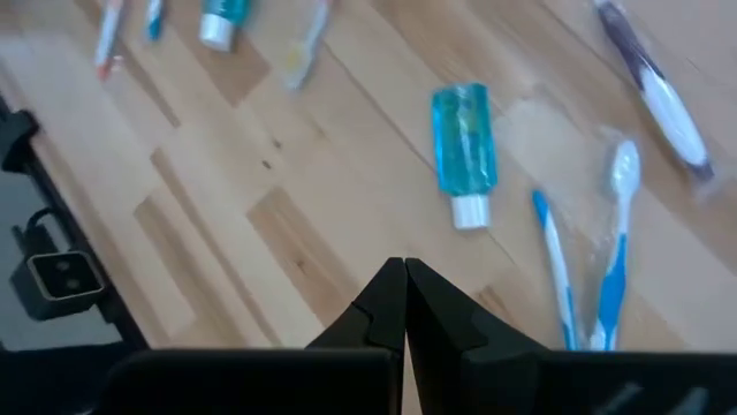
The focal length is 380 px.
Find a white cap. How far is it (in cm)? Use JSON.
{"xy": [472, 211], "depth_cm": 23.3}
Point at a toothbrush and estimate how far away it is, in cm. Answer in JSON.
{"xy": [625, 168], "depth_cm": 21.4}
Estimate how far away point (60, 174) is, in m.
0.351
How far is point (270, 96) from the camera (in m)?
0.293
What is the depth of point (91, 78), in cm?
34.5
